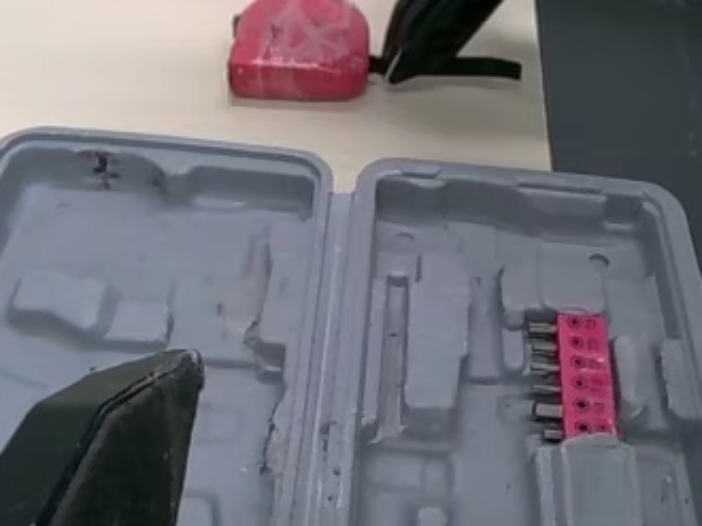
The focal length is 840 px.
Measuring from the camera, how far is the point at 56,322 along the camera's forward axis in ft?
0.86

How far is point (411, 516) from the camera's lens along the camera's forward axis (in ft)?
0.75

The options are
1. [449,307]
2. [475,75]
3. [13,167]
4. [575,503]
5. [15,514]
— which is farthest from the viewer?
[475,75]

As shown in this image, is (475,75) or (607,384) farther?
(475,75)

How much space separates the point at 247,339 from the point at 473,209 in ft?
0.31

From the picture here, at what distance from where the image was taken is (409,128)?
0.34m

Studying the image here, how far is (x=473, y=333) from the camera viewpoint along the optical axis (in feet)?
0.87

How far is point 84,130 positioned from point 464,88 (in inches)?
6.14

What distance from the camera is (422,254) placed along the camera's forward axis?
0.28 metres

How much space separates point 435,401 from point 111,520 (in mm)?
176

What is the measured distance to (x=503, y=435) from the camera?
245 mm

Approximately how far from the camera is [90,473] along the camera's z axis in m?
0.07

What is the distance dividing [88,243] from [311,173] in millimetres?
80

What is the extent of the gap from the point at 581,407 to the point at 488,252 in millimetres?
72

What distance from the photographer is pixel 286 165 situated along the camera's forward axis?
0.992ft

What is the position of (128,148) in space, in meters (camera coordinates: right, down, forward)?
(-0.078, -0.040, 0.307)

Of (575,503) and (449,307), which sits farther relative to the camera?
(449,307)

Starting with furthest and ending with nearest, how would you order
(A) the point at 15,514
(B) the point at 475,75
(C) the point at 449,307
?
(B) the point at 475,75 → (C) the point at 449,307 → (A) the point at 15,514

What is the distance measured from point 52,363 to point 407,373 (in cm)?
10.6

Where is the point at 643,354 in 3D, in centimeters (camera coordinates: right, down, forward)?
(9.3, 2.9, 26.0)

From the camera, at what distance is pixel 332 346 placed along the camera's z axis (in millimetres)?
253

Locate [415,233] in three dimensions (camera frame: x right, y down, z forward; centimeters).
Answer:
(2.3, -1.0, 29.3)
